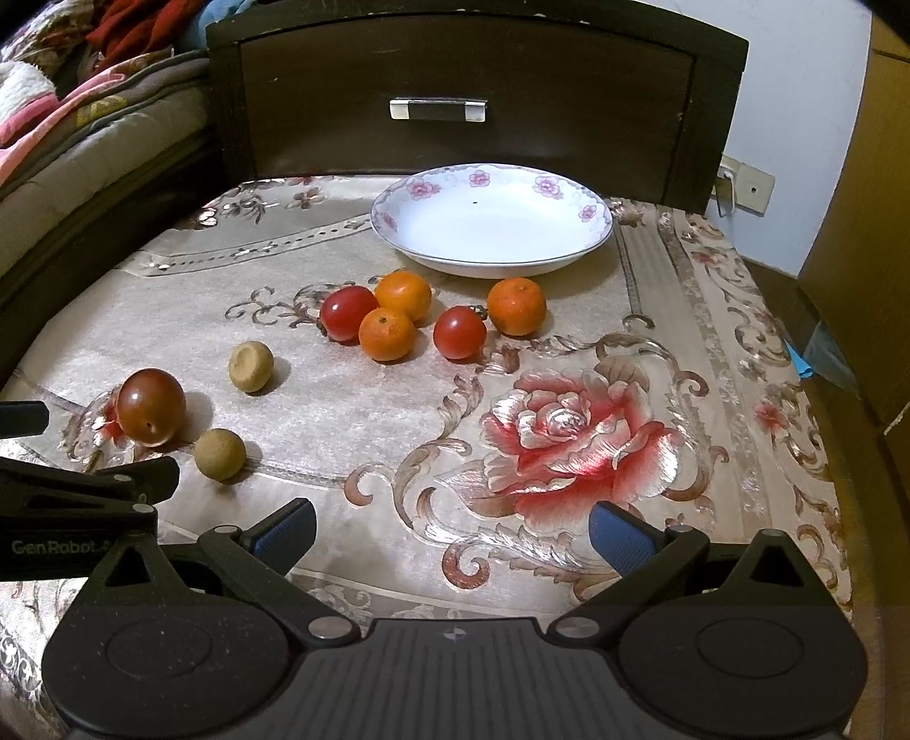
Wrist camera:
<question>width check, the dark tomato near (342, 312) vs 2 in: is it wider</question>
<answer>Nope</answer>
<question>Estimate how far from the lens the patterned cloth near (450, 484) is. Use a full sentence.</question>
<answer>From the viewpoint of this photo, the patterned cloth near (450, 484) is 7.2 in away.</answer>
<question>Estimate the camera's range to the dark tomato near (342, 312). Use a full sentence.</question>
<answer>The camera depth at the dark tomato near (342, 312) is 9.0 in.</answer>
